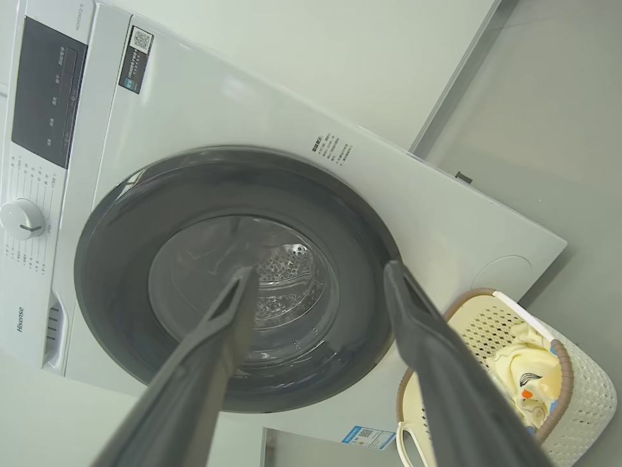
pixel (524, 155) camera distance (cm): 70.2
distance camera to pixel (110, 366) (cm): 55.0
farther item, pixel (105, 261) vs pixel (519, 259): pixel (519, 259)
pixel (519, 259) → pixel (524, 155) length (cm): 32.7
